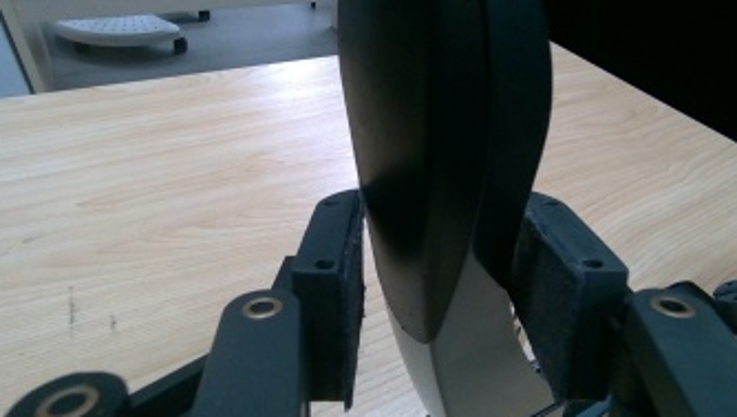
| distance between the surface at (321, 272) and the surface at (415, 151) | 2.6 centimetres. |
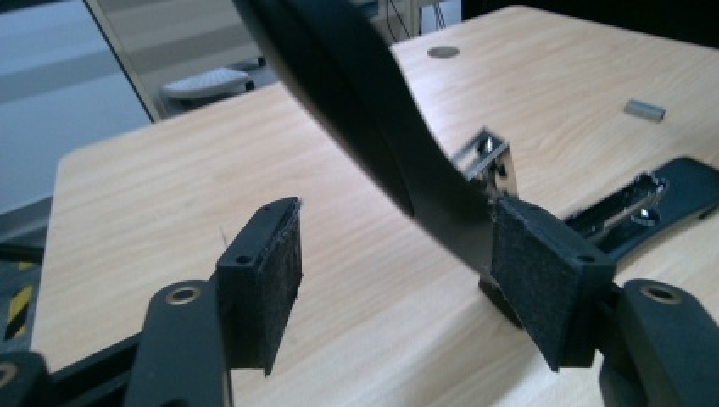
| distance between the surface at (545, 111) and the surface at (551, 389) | 31.5 centimetres. |
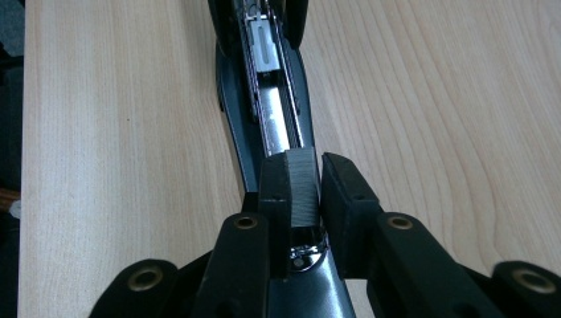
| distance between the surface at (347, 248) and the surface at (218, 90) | 11.9 centimetres. |
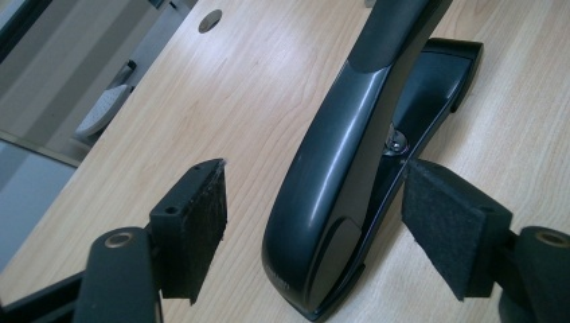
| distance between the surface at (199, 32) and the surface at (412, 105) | 37.8 centimetres. |
